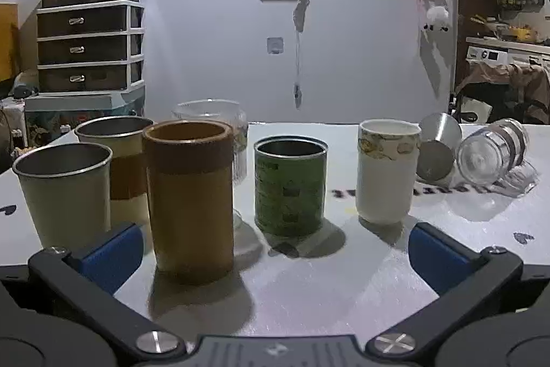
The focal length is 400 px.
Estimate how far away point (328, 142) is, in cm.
70.5
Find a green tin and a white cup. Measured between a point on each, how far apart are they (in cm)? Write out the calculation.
Green tin: pixel (290, 183), depth ≈ 37.5 cm
White cup: pixel (387, 169), depth ≈ 37.9 cm
Gap in the image plane ≈ 9.5 cm
Depth gap = 37.9 - 37.5 = 0.4 cm
Total distance = sqrt(gap in the image plane^2 + depth gap^2) = sqrt(9.5^2 + 0.4^2) = 9.5 cm
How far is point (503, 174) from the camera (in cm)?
48.5
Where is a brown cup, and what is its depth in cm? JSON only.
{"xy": [190, 196], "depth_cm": 29.1}
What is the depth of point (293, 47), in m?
1.373
